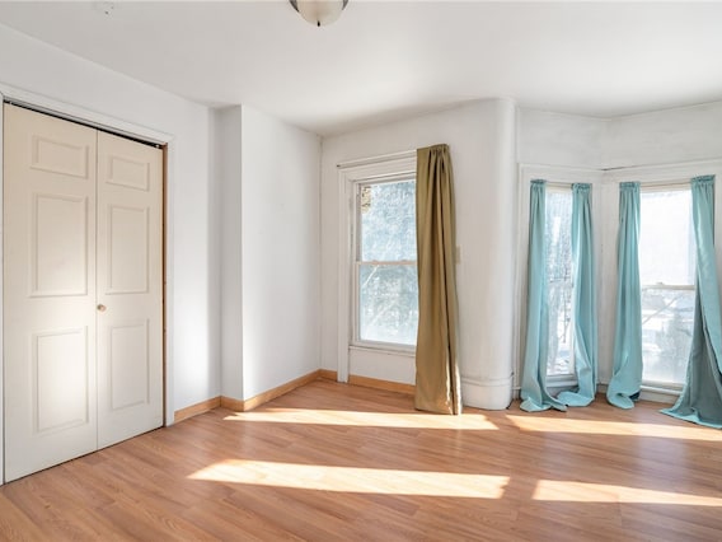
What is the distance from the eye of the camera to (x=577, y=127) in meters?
3.65

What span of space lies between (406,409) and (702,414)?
242cm

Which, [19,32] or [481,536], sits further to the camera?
[19,32]

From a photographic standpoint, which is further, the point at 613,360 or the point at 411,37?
the point at 613,360

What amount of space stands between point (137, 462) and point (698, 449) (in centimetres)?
376

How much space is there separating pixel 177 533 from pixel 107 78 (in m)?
2.86

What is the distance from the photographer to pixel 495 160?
10.8 feet

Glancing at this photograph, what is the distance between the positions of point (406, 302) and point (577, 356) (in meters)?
1.68

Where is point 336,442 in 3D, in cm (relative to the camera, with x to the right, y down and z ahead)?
(-18, 124, 276)

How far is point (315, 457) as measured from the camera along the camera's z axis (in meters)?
2.54

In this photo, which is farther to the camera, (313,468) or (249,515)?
(313,468)

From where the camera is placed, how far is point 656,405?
11.4 feet

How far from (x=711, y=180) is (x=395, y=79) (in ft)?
9.29

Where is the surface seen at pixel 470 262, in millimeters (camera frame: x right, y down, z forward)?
(983, -74, 3430)

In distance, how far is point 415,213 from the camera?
3.84 metres

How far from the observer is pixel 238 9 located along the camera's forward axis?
2.04 metres

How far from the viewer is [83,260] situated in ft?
8.29

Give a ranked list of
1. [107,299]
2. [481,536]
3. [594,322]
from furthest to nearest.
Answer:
[594,322] → [107,299] → [481,536]

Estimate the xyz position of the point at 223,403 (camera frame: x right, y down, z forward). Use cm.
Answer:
(-125, 120, 343)

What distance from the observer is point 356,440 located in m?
2.79

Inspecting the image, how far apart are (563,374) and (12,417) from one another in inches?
168

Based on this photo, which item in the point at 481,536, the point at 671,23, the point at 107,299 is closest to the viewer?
the point at 481,536

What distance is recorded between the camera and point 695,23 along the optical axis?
221 centimetres
